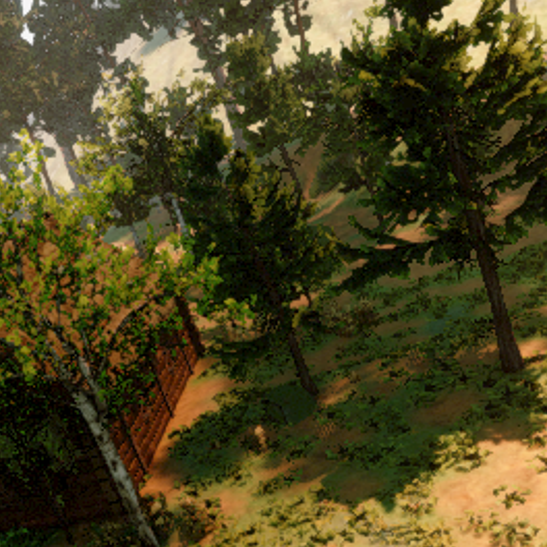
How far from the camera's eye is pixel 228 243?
20191 millimetres

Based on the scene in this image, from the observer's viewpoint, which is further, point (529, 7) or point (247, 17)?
point (529, 7)

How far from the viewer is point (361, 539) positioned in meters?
14.2

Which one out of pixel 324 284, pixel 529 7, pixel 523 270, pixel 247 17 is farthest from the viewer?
pixel 529 7

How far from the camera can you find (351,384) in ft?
67.8

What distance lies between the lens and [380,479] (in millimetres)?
15971

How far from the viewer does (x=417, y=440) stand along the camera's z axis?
16991 millimetres

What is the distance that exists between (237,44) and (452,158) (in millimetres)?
38205

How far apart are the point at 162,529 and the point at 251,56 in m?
41.6

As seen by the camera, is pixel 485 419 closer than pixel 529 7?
Yes

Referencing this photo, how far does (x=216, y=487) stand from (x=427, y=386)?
6.54 meters

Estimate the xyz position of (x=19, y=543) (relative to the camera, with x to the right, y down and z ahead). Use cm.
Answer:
(-745, 793, 1776)

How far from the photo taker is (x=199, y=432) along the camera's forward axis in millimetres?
21520

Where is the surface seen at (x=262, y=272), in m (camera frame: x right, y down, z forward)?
(-0.44, 0.10, 19.79)

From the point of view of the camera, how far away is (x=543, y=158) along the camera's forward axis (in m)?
15.7

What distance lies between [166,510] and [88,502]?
8.88ft

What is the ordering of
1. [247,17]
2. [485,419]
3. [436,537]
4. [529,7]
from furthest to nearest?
[529,7] → [247,17] → [485,419] → [436,537]

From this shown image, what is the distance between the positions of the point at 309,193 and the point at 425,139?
40558 millimetres

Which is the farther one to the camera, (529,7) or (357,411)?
(529,7)

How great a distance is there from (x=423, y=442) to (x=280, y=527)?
423cm

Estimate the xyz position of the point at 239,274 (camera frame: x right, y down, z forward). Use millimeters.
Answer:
(-1120, 155, 19920)

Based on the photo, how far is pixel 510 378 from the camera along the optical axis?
17.9m

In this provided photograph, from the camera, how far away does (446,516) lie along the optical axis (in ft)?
46.1
